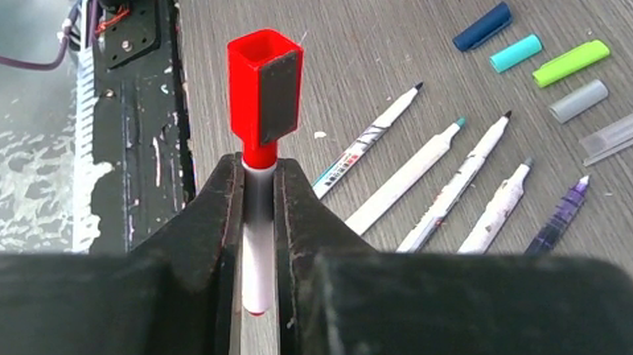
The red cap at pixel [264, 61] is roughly 1.6 centimeters across.
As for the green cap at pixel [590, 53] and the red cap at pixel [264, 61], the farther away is the green cap.
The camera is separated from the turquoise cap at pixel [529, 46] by 32.7 centimeters.
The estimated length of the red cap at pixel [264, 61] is 3.4 centimeters.
